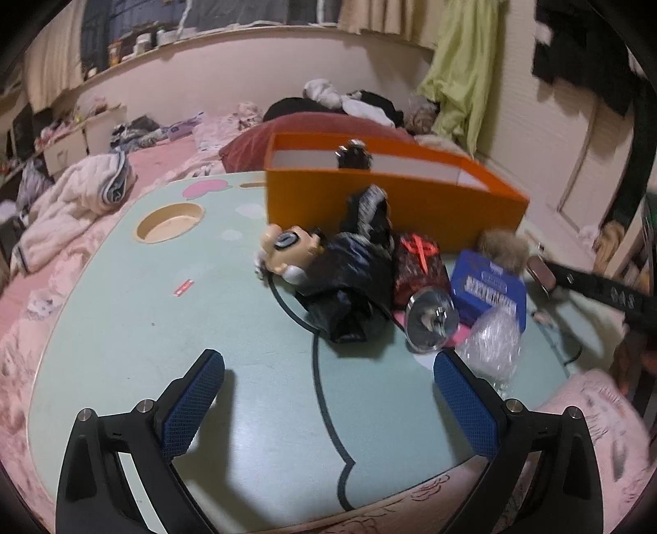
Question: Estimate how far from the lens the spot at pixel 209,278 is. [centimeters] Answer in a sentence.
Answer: Measured from the camera, the spot at pixel 209,278 is 16.4 cm away.

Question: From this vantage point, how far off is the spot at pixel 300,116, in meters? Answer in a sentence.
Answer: From the viewpoint of this photo, the spot at pixel 300,116 is 0.344 m away.

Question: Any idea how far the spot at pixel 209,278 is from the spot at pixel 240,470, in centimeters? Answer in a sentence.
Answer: The estimated distance from the spot at pixel 240,470 to the spot at pixel 209,278 is 12.6 cm.

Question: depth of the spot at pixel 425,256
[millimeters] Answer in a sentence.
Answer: The distance between the lens and the spot at pixel 425,256 is 148 mm.

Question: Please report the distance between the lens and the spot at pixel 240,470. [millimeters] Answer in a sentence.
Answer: From the viewpoint of this photo, the spot at pixel 240,470 is 81 mm away.

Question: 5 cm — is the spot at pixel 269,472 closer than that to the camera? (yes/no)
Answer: No.

